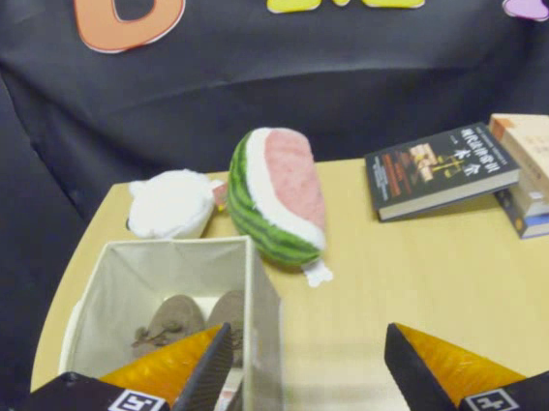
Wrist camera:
- What's the spatial distance between the dark book at (448,166) and the watermelon plush toy at (276,205)? Answer in meters. Roughly is fine. Leave out the unit.
= 0.31
- Estimate the watermelon plush toy at (276,205)'s real width, not how big it looks in the image. Answer in meters. Roughly is fine. Leave out the unit.
= 0.14
- distance from camera to the watermelon plush toy at (276,205)? Answer in meters. Roughly is fine. Leave out the unit.
= 0.43
